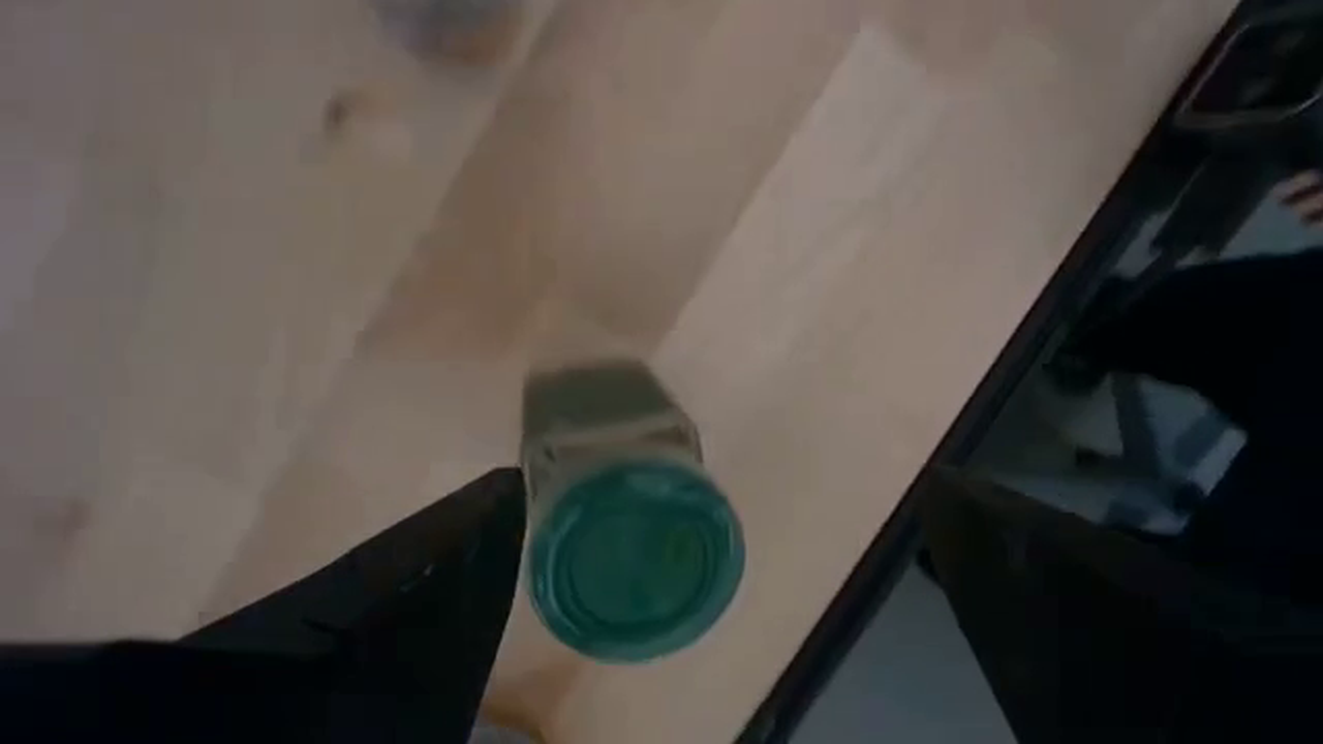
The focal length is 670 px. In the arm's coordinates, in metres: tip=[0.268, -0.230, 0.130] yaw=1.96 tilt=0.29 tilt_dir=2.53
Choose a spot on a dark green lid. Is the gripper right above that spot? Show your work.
Dark green lid: at (635, 554)
Spot straight below the gripper: (603, 361)
Gap right in the image ≈ -0.010 m (measured in the arm's xy plane; from this camera angle, the point appears right of the landing spot)
Gap up in the image ≈ -0.022 m
Image right, in the arm's axes = (cos(yaw), sin(yaw)) = (cos(1.96), sin(1.96)) = (-0.379, 0.925)
Image up, in the arm's axes = (-sin(yaw), cos(yaw)) = (-0.925, -0.379)
Move = gap right · image right + gap up · image up = -0.010 · (-0.379, 0.925) + (-0.022) · (-0.925, -0.379) = (0.024, -0.001) m
Goal = tip + move = (0.268, -0.230) + (0.024, -0.001) = (0.292, -0.231) m
Length of the move = √(0.024² + (-0.001)²) = 0.024 m
Lined up (within 0.02 m)? 0.024 ≥ 0.02, so no
